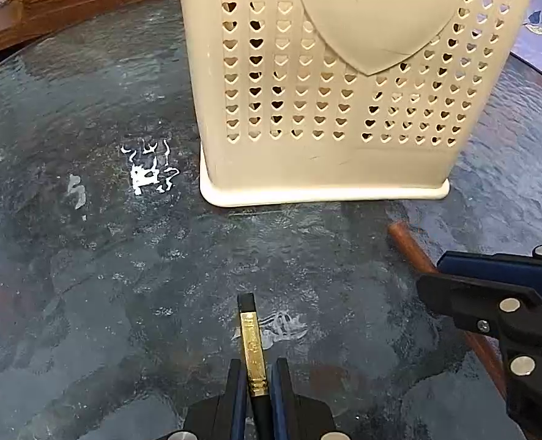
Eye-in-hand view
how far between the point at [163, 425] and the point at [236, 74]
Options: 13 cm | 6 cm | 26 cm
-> 13 cm
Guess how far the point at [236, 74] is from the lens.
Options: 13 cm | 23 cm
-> 13 cm
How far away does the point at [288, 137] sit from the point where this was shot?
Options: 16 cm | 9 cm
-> 16 cm
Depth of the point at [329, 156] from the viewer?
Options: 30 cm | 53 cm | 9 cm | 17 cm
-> 17 cm
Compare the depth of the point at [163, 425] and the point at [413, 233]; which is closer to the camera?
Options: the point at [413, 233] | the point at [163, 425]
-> the point at [163, 425]
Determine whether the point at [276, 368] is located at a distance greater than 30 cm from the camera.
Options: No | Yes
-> No
